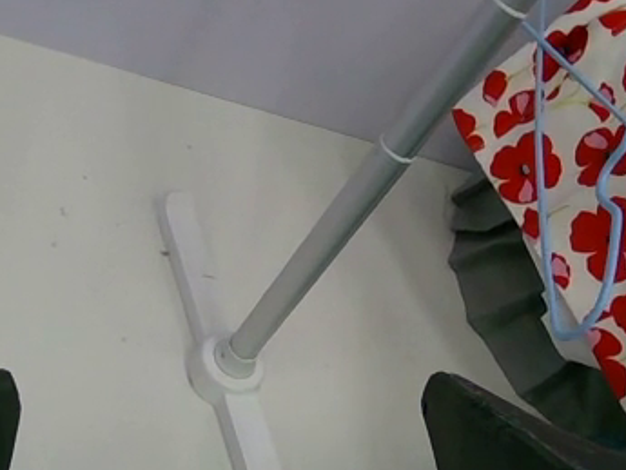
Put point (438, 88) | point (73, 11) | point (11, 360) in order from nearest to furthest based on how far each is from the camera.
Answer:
point (438, 88), point (11, 360), point (73, 11)

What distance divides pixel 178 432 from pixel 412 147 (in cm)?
27.0

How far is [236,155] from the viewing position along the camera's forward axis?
76.8 centimetres

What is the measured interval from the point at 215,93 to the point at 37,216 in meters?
0.298

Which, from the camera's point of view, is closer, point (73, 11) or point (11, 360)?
point (11, 360)

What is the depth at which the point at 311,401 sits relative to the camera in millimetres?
589

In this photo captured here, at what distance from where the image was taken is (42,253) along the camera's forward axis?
568 mm

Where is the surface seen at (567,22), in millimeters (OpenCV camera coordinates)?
(213, -179, 645)

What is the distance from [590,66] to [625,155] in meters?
0.089

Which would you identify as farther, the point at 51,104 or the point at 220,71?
the point at 220,71

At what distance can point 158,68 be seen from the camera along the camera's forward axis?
786 mm

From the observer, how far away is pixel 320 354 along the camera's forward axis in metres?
0.630

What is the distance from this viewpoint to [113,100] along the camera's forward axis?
0.739m

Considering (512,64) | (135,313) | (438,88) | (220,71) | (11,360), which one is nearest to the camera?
(438,88)

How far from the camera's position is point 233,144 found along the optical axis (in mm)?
779

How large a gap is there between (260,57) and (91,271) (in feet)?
1.103

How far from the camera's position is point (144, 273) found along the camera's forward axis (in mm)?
601

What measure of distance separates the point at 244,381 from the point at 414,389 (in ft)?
0.608

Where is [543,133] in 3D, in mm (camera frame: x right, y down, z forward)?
(195, -85, 640)

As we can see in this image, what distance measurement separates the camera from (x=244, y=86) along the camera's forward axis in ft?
2.688

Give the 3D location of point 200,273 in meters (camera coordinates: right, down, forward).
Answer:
(-0.098, 0.033, 0.607)

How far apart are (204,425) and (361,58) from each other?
46.5 centimetres

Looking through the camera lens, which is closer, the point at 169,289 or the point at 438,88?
the point at 438,88
